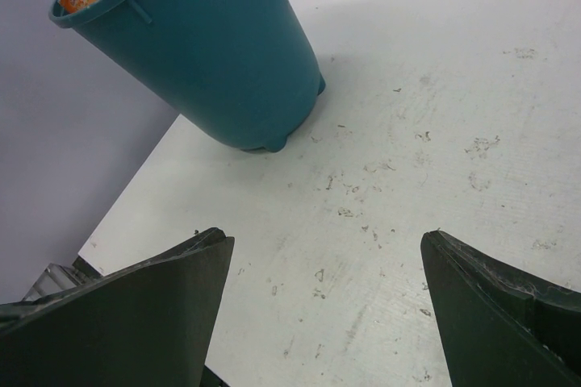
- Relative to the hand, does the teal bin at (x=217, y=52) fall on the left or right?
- That's left.
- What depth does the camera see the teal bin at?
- Approximately 14.6 inches.
